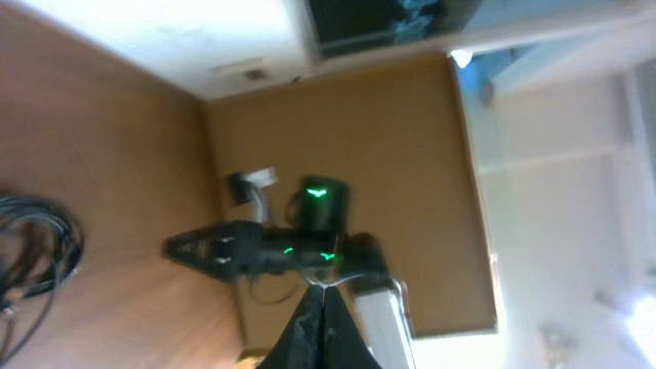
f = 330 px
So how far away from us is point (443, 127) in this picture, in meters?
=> 0.976 meters
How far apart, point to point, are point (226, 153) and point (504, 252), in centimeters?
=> 206.3 centimeters
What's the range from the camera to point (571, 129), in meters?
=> 2.241 meters
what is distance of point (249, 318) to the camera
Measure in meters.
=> 1.059 meters
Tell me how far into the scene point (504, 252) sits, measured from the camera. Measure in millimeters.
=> 2291 millimeters
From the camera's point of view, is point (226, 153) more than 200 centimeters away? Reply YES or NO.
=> NO
